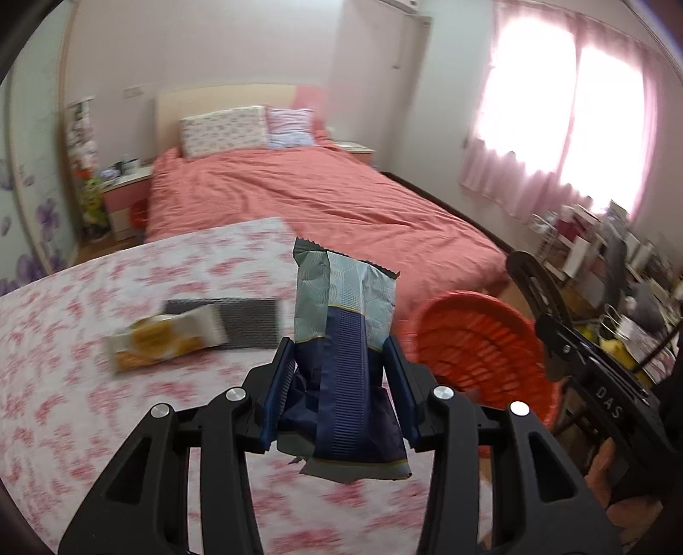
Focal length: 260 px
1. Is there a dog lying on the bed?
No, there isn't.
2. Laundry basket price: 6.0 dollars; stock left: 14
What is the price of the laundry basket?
6.0 dollars
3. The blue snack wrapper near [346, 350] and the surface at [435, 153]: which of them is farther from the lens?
the surface at [435, 153]
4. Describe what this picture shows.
A black two-fingered gripper is in a bedroom above a table with a red-and-white patterned cover, with a bed, a red basket and a curtained window beyond.
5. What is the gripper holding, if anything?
It is holding a dark blue and pale green packet between its fingers.
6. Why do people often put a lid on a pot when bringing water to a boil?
A lid traps heat and steam, so the water boils sooner.
